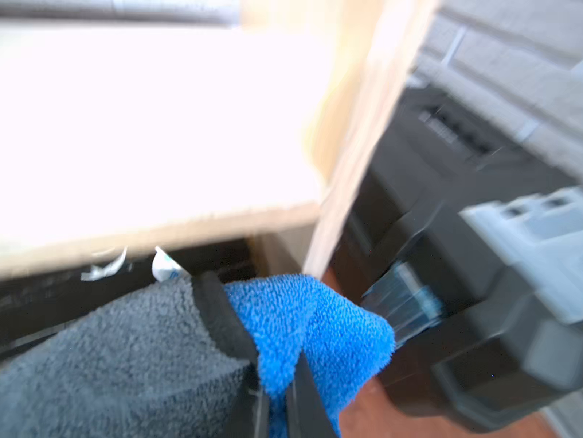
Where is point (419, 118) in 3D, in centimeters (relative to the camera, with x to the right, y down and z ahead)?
(14.7, -10.8, 28.7)

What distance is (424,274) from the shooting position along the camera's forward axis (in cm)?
19.2

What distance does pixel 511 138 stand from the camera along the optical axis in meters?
0.281

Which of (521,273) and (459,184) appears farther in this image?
(459,184)

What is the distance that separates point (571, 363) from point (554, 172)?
0.610 ft

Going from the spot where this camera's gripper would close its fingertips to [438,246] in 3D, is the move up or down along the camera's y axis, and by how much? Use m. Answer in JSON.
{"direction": "up", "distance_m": 0.031}

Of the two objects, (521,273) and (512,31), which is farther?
(512,31)

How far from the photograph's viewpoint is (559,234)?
18.4cm

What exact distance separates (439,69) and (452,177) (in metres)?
0.277

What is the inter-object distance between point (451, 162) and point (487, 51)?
21.7 cm

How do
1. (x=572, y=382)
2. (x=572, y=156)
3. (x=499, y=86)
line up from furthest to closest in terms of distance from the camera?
(x=499, y=86) → (x=572, y=156) → (x=572, y=382)

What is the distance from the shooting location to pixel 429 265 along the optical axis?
0.188m

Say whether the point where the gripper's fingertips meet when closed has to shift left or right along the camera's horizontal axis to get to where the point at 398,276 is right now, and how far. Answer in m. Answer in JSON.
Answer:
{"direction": "right", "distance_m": 0.091}

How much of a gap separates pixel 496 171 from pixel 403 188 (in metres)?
0.095

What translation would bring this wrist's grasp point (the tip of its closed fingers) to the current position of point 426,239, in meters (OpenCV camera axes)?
(0.104, -0.036, 0.093)

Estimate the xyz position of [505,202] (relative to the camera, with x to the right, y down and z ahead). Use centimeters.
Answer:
(16.9, -1.2, 20.1)

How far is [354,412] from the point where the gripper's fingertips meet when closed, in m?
0.212

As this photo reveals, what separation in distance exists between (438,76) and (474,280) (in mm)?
365

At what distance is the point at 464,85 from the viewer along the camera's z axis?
36.6 cm

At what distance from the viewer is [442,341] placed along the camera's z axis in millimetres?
174

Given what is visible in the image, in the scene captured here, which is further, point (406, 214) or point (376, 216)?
point (376, 216)

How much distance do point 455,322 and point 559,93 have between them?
285 millimetres

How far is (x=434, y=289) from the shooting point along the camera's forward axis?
0.185m

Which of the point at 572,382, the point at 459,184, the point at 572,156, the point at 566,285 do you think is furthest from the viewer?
the point at 572,156

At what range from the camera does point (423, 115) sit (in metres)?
0.295

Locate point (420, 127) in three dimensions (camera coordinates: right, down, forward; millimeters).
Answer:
(139, -92, 272)

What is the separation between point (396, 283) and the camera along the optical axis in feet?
0.685
